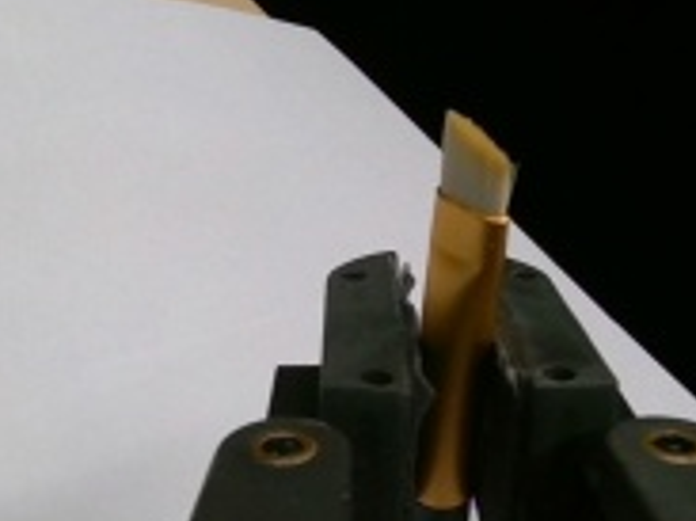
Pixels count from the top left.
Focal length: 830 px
Which is at less depth: the point at (85, 66) or the point at (138, 385)?
=> the point at (138, 385)
Which of the point at (230, 245) and the point at (412, 89) is the camera farther from?
=> the point at (412, 89)
Distance of the point at (195, 249) from the lens?
=> 34.7 cm
How far from the camera would you say the point at (226, 89) is?
=> 47.0 cm
i need the depth for the point at (507, 465)
=> 8.3 cm
How far do you reckon the point at (138, 385) is from the point at (412, 89)?
=> 104.5 cm
